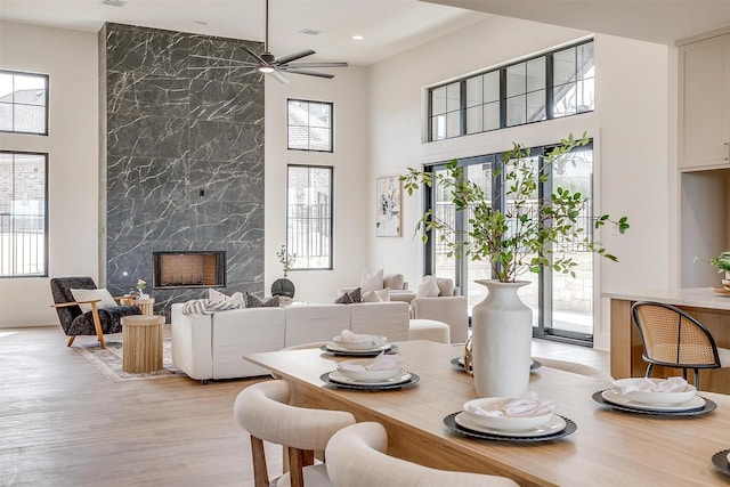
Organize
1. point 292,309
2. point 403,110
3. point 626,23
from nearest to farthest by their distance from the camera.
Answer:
1. point 626,23
2. point 292,309
3. point 403,110

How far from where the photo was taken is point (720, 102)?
16.8 feet

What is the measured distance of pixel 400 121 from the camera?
449 inches

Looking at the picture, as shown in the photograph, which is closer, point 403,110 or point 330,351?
point 330,351

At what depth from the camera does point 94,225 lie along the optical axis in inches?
411

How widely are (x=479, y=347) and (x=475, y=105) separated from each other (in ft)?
27.2

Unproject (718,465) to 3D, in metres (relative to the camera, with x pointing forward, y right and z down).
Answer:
(1.39, 0.68, 0.43)

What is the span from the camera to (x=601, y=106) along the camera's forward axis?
780 cm

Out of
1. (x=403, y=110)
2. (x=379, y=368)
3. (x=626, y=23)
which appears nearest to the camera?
(x=379, y=368)

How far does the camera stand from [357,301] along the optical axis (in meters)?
6.76

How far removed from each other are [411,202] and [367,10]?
10.1 feet

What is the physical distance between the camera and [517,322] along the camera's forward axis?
193 cm

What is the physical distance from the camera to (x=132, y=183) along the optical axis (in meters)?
10.1

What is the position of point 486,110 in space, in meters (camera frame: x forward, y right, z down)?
(9.66, 1.63, -1.79)

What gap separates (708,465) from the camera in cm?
142

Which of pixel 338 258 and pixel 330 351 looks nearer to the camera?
pixel 330 351

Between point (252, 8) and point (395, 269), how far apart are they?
4.56m

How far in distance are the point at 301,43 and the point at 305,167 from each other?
201cm

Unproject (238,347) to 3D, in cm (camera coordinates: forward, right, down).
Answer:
(604, -106, 87)

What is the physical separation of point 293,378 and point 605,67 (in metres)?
6.54

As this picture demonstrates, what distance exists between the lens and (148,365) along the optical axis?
654 cm

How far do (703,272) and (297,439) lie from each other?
4727mm
